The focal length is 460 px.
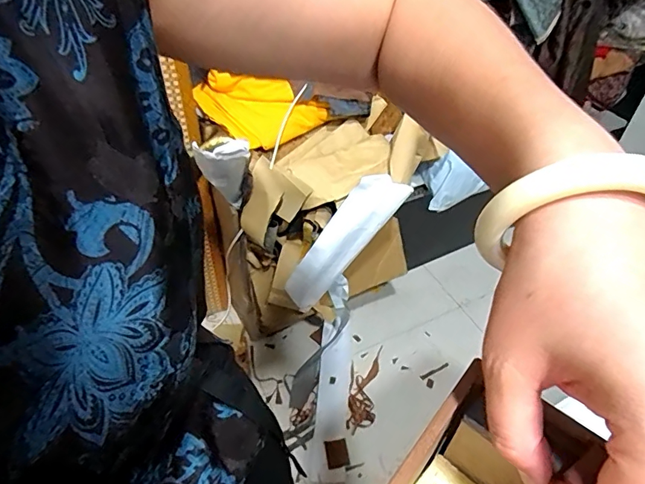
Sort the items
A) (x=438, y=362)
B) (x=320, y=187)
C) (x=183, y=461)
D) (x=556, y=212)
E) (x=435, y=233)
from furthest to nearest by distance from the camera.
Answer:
(x=435, y=233) → (x=438, y=362) → (x=320, y=187) → (x=183, y=461) → (x=556, y=212)

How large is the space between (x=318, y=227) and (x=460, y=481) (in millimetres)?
734

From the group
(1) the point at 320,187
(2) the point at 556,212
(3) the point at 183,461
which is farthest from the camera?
(1) the point at 320,187

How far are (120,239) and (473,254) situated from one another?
138.1cm

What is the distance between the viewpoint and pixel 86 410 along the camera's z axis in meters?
0.216

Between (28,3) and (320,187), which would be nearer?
(28,3)

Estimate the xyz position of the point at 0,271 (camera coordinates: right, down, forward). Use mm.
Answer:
(-119, 11, 178)

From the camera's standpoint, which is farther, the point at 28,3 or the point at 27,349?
the point at 27,349

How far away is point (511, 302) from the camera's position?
16.4 centimetres

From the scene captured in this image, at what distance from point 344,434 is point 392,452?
0.115m

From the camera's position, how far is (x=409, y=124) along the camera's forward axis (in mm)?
940

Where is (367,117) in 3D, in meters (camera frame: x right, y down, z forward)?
(0.101, -0.274, 1.014)

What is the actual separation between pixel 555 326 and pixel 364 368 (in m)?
1.074

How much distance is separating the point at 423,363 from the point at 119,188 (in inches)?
43.91

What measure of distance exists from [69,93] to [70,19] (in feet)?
0.090

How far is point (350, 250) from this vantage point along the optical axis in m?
0.939

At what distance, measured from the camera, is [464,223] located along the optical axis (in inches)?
50.61

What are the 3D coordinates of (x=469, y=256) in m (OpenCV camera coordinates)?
(0.471, 0.047, 1.465)

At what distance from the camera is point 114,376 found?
0.721ft

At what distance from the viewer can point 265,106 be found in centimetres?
95.3

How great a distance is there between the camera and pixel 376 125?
105.1cm

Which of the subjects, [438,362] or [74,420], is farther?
[438,362]

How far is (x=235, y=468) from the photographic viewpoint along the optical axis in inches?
16.73
